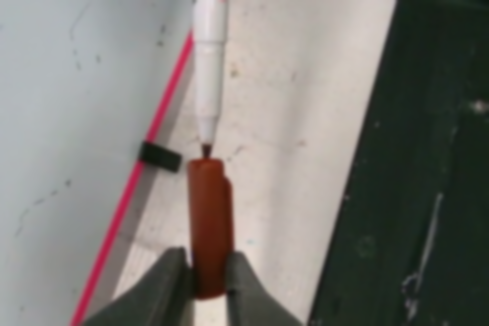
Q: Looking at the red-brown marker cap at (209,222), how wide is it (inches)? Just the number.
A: 0.5
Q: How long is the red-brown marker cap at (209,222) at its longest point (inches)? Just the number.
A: 1.6
